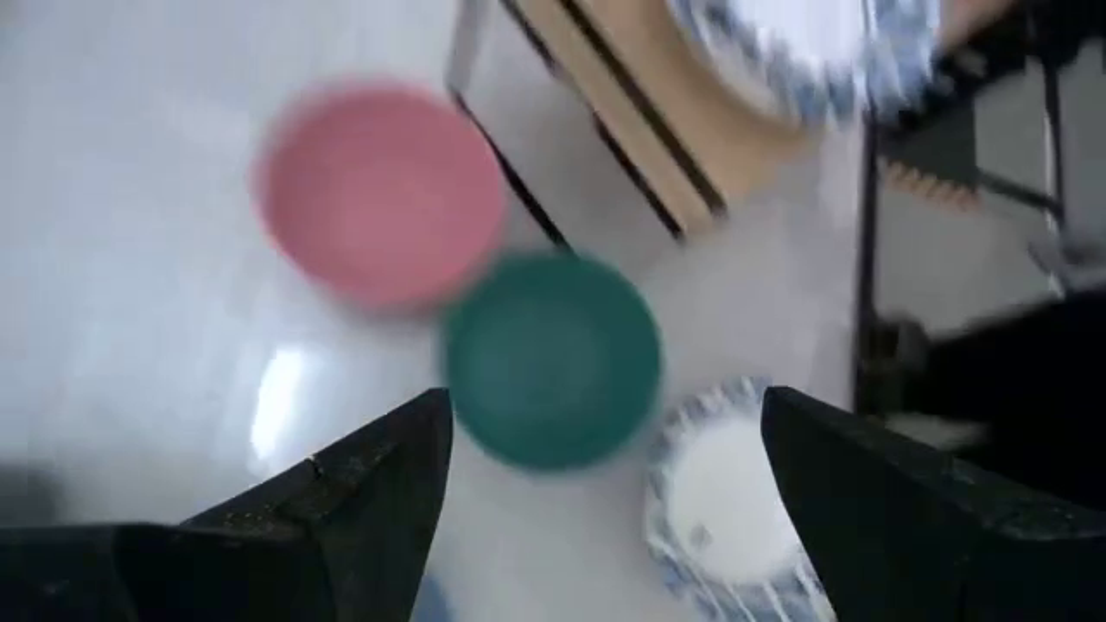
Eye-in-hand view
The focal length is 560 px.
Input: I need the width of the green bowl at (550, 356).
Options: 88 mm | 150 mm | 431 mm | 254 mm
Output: 150 mm
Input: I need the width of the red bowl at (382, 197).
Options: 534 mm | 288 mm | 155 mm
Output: 155 mm
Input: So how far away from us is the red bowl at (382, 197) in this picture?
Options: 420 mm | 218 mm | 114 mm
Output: 420 mm
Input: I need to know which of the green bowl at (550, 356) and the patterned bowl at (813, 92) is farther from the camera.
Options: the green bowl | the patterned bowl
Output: the green bowl
